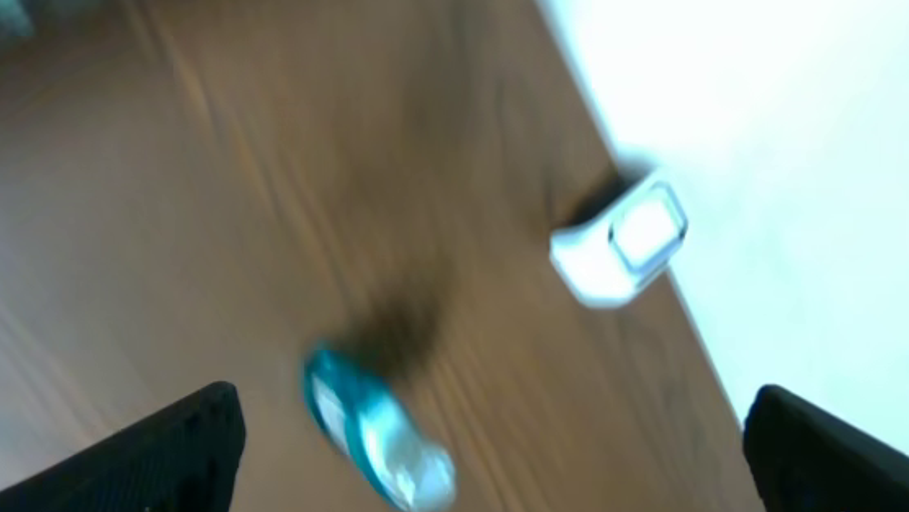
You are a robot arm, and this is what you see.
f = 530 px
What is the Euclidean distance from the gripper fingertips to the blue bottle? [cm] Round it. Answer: around 25 cm
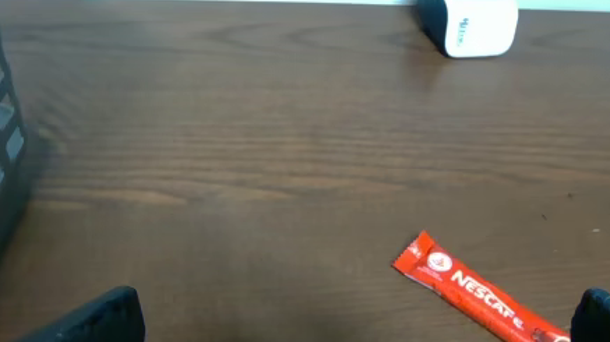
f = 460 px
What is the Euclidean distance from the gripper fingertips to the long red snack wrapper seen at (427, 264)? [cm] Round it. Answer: around 20 cm
